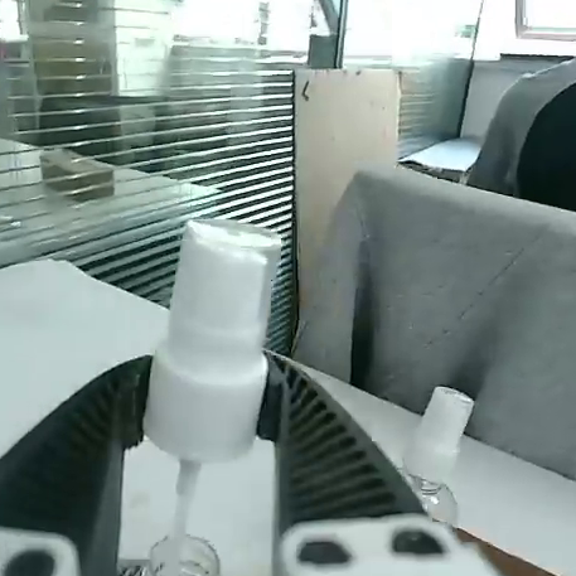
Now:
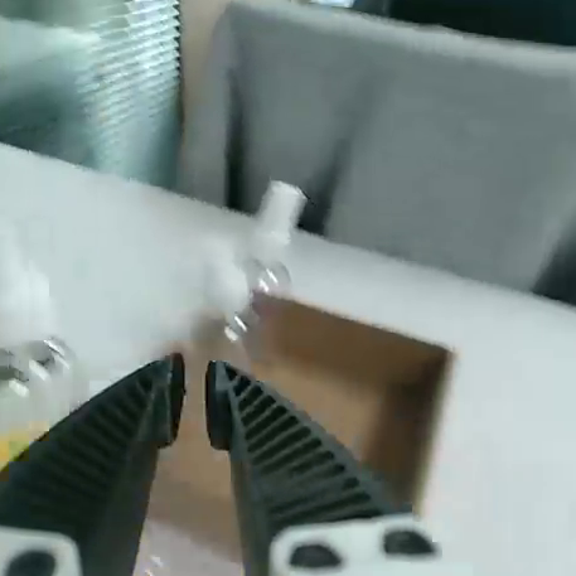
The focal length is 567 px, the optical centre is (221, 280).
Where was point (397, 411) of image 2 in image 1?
out of view
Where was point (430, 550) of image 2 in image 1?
on the gripper
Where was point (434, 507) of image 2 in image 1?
out of view
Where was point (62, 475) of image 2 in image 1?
on the gripper
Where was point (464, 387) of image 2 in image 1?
out of view
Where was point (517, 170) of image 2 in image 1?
out of view
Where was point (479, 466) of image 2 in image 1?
out of view
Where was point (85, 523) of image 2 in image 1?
on the gripper
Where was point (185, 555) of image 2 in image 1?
out of view
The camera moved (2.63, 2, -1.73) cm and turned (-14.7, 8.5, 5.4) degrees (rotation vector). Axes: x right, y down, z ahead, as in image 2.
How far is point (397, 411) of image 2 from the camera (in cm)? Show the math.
Match in image 1: out of view, so can't triangulate
Depth ≈ 38.4 cm
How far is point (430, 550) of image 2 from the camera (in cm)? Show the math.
Match in image 1: it moves with the camera, so can't triangulate
Depth ≈ 7.4 cm
